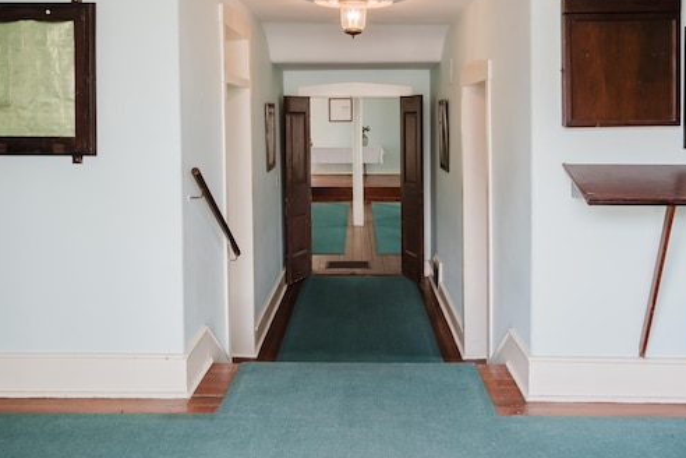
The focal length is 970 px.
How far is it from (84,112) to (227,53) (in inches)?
91.4

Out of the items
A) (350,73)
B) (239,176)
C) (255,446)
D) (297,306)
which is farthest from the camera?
(350,73)

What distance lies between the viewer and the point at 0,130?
14.4 feet

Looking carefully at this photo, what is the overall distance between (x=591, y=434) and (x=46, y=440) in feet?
7.25

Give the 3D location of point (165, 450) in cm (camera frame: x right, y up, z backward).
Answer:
(-70, -87, -380)

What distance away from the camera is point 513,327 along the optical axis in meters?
5.01

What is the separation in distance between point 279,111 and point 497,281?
183 inches

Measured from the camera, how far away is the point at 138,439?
12.9ft

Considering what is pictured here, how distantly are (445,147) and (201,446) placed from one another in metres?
4.89

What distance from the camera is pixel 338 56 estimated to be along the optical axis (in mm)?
8746

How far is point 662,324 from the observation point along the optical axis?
14.5ft

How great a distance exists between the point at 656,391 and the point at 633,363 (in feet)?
0.52

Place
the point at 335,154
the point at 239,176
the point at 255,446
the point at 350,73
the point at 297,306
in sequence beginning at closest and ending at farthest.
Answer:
the point at 255,446 < the point at 239,176 < the point at 297,306 < the point at 350,73 < the point at 335,154

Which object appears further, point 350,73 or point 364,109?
point 364,109

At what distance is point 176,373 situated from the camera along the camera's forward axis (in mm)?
4490

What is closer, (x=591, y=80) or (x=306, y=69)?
(x=591, y=80)

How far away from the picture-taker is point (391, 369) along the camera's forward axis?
4.93 m

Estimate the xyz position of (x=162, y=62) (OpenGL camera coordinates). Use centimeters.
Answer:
(-81, 75, -438)

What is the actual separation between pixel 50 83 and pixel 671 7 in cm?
276

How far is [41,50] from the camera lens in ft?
14.2

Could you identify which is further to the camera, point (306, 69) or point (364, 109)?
point (364, 109)

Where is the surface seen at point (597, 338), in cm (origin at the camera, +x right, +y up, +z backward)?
(116, -50, -445)

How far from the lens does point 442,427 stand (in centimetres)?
404
